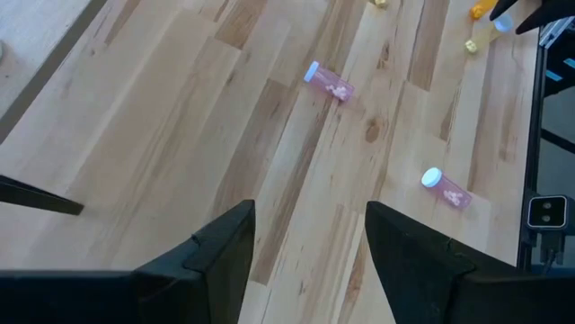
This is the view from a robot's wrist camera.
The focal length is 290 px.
the pink bottle located at (320, 76) lateral position vs fingertips = right 28 mm
the pink bottle located at (320, 76) vertical misalignment, end effector frame = up 34 mm
the pink bottle located at (320, 76) depth from viewpoint = 369 mm
